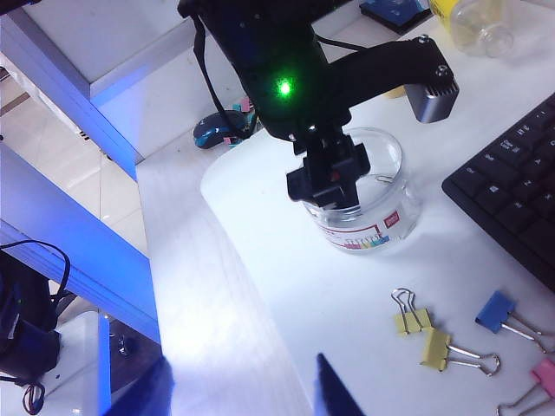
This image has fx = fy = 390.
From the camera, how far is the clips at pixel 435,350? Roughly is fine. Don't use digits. two hundred eighty-two millimetres
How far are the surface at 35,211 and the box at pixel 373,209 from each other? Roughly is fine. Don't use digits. six hundred sixty-nine millimetres
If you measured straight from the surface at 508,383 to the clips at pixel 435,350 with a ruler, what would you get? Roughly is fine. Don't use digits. forty-seven millimetres
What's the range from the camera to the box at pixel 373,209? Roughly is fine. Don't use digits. three hundred eleven millimetres
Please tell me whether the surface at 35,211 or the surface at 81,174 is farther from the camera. the surface at 81,174
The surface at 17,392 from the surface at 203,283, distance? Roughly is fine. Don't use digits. two hundred seventy-nine millimetres
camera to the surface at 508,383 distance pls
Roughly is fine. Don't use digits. two hundred fifty-seven millimetres
